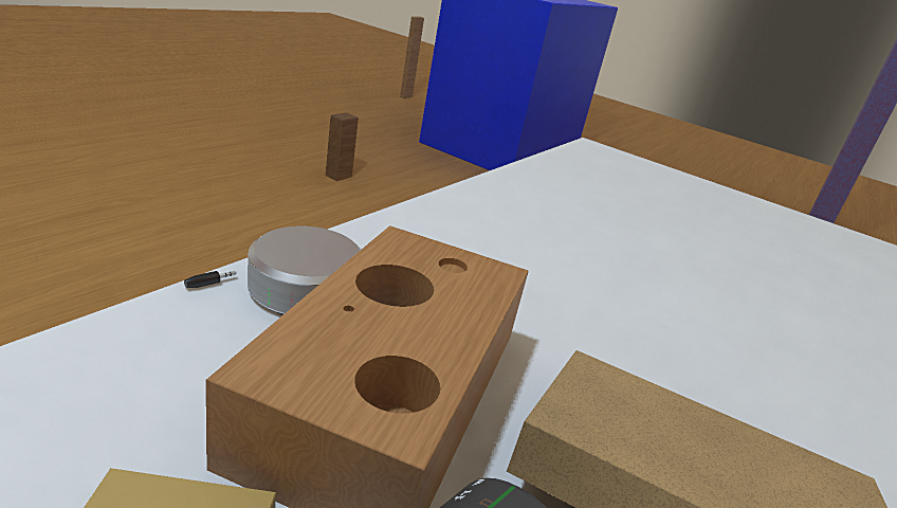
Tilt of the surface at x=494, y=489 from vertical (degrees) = 63
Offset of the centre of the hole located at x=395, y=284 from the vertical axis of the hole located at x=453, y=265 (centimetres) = 5.2
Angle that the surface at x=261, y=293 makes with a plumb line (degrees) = 0
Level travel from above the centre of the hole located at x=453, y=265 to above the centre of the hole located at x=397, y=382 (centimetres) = 13.2
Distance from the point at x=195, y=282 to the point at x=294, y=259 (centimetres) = 7.4
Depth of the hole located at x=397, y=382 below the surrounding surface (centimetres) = 3.4
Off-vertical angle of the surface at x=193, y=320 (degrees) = 90
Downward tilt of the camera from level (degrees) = 27
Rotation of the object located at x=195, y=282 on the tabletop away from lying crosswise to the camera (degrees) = 42
